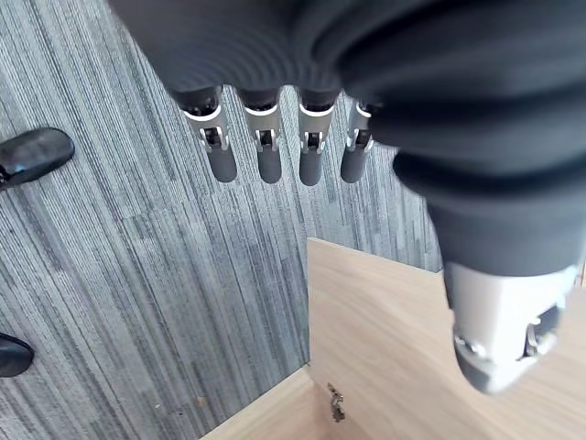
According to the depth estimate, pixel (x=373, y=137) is 2.5in from the camera.
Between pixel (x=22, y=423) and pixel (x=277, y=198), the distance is 26.9in.
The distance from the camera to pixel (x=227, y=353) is 28.5in.
